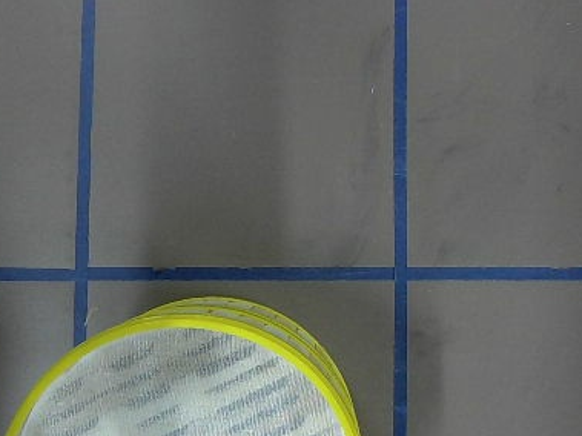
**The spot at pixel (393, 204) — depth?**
~54.8 cm

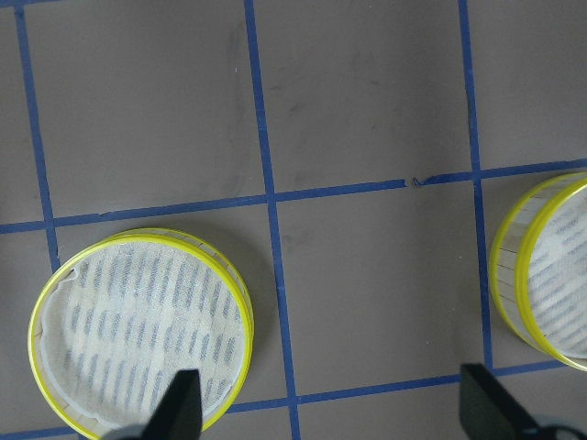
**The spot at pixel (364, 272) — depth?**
~49.0 cm

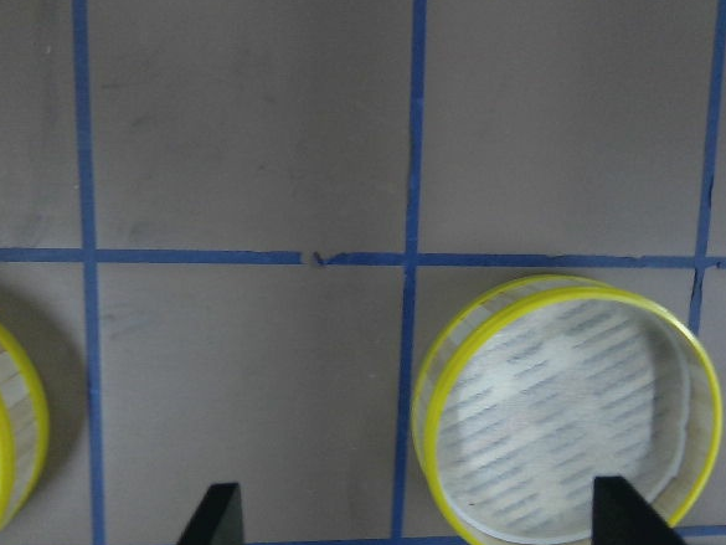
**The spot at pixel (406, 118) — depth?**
~42.7 cm

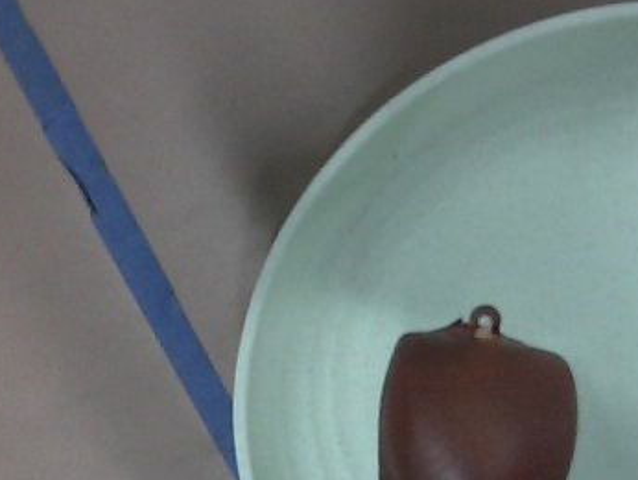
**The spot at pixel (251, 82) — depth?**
~21.4 cm

